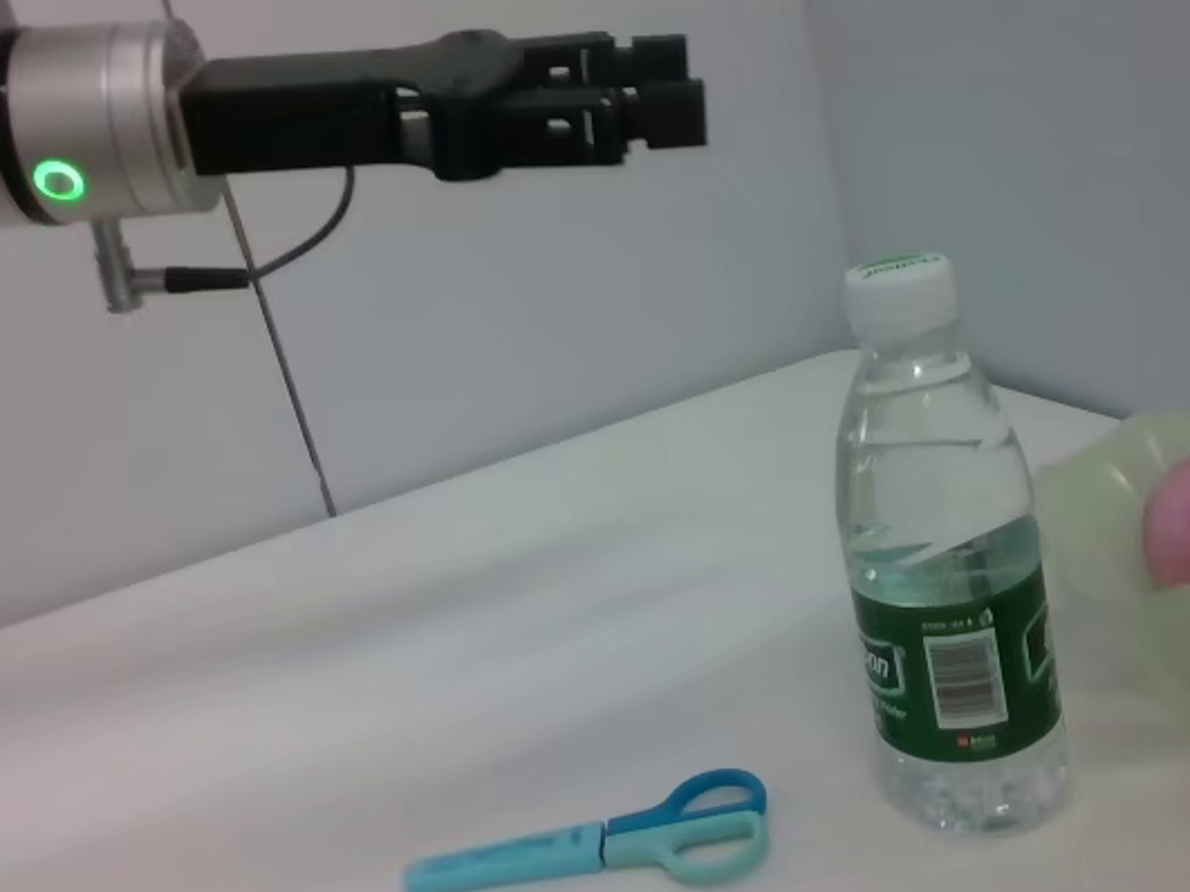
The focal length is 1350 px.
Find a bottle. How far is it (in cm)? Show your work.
Location: (935, 487)
Edge pixels: (901, 259), (979, 832)
Size in pixels = √((979 - 901)² + (832 - 259)²) = 578 px
Physical size ≈ 18.0 cm
Distance = focal length · physical size / size in pixels = 1350 · 18.0 / 578 = 42.0 cm
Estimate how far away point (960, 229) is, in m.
0.831
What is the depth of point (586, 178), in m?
0.873
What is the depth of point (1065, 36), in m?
0.689
